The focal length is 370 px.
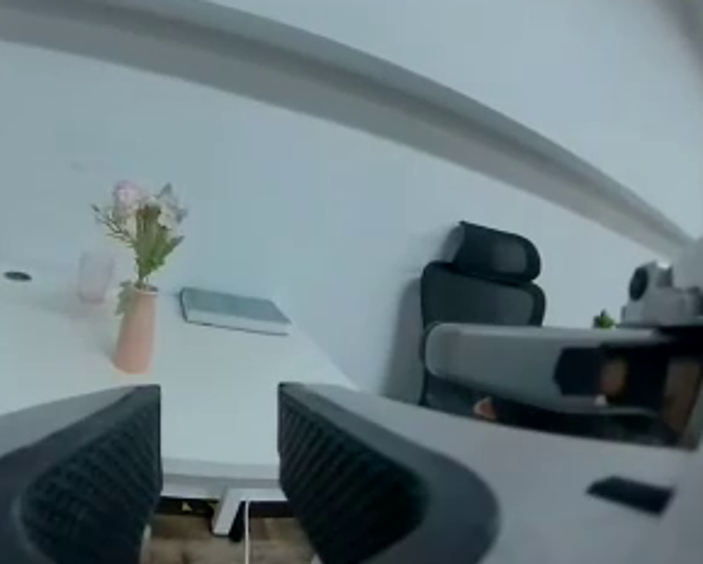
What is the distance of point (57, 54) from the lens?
0.582m

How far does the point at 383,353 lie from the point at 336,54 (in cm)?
91.5

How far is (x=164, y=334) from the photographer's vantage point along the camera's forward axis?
65.5 centimetres

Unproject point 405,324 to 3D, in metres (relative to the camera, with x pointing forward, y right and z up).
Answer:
(1.272, 0.174, -0.138)

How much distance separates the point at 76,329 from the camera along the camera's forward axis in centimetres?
52.8

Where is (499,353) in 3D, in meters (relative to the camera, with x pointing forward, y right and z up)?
(0.174, 0.067, -0.033)

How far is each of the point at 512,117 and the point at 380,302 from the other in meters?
0.701

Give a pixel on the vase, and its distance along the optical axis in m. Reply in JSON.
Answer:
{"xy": [135, 331], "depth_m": 0.477}

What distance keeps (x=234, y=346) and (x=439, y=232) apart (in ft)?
2.593

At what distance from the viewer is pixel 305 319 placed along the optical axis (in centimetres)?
109.3

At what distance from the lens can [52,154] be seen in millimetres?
648

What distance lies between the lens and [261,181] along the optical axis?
3.038ft

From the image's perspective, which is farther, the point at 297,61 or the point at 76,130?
the point at 297,61

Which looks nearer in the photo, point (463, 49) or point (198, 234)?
point (198, 234)

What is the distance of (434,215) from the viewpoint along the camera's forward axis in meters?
1.223

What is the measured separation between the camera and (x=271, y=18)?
68.9 cm

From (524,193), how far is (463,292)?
511mm

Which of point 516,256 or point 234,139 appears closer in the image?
point 234,139
